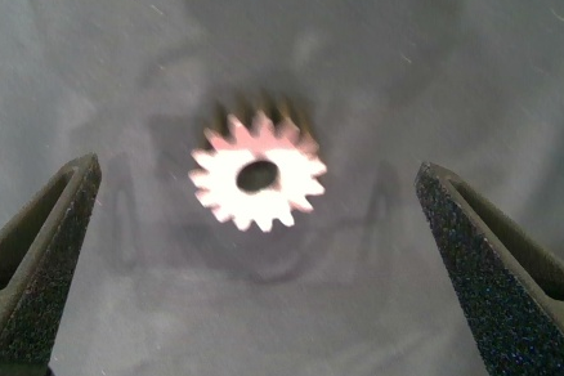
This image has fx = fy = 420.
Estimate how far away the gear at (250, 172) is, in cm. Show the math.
Real size ≈ 4.1 cm
Edge pixels: (196, 195), (317, 146)
Size in pixels = √((317 − 196)² + (195 − 146)²) = 131 px
Depth = focal length × real size ÷ size in pixels = 420 × 4.1 ÷ 131 = 13.1 cm
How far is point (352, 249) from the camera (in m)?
0.182
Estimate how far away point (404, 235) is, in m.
0.178
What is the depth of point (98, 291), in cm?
19.7
